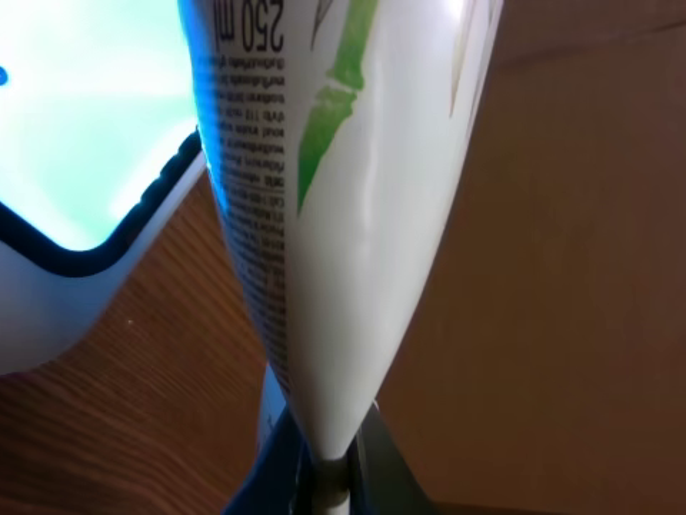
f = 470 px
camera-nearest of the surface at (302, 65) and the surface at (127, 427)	the surface at (302, 65)
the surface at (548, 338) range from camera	12.7 inches
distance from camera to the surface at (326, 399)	2.7 inches
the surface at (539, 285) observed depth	11.6 inches
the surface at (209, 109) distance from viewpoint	2.5 inches
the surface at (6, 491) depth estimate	5.6 inches
